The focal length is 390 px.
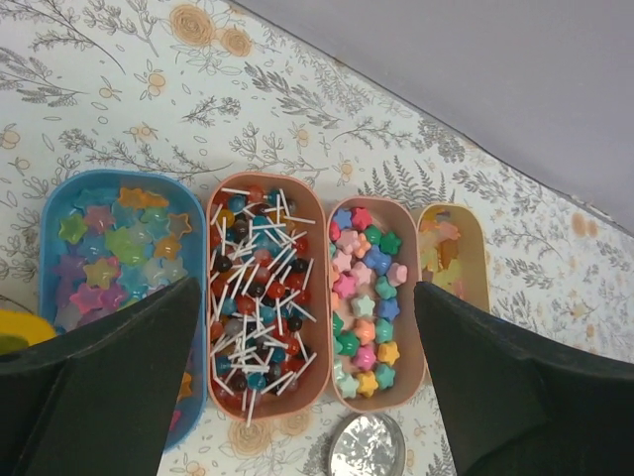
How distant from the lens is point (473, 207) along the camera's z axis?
1.612 feet

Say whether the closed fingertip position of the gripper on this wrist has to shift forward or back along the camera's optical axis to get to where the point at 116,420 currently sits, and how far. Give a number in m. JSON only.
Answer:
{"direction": "back", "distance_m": 0.063}

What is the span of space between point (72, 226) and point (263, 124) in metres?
0.185

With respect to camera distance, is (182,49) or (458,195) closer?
(182,49)

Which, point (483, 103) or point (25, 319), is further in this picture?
point (483, 103)

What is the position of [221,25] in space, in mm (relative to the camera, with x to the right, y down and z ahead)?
(-81, -200, 357)

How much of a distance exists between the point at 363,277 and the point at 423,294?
233 millimetres

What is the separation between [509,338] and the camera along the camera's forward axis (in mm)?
88

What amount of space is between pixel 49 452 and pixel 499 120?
531 millimetres

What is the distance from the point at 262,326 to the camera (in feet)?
1.010

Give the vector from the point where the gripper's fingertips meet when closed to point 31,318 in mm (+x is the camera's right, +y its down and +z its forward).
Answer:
(-154, 25, 65)

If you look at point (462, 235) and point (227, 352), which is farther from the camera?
point (462, 235)

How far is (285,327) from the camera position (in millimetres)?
325

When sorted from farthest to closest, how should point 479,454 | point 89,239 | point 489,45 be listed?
1. point 489,45
2. point 89,239
3. point 479,454

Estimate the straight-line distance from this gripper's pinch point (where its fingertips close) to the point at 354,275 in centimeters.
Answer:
22.5

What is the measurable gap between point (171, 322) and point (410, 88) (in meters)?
0.419

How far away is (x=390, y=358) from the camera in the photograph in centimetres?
37.5

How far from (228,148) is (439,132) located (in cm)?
27.4

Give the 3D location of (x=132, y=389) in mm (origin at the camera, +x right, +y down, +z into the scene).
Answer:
(-43, 36, 94)

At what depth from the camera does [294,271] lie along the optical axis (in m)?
0.345

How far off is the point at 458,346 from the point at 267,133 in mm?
302

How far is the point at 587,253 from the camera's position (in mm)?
608

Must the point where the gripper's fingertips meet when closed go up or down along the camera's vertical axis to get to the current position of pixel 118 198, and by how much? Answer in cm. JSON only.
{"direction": "up", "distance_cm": 4.9}

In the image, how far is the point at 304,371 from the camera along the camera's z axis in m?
0.334

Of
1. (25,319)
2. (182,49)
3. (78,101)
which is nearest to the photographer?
(25,319)

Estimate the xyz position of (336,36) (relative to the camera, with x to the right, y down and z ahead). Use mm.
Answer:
(28, -212, 398)

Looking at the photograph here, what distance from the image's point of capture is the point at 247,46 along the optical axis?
36.7 cm
